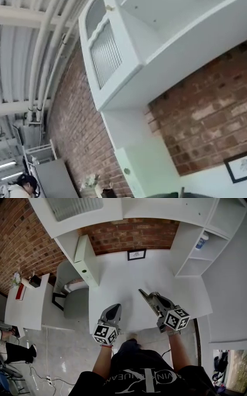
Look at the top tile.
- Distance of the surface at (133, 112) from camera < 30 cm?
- no
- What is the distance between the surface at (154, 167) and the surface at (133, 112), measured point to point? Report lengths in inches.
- ~12.1 in
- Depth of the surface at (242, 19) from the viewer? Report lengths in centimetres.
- ~25.9 cm
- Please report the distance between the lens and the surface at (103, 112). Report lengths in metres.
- ~0.601 m
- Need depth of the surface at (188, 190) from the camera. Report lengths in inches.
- ~19.2 in
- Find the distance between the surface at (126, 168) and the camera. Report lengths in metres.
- ~0.455 m
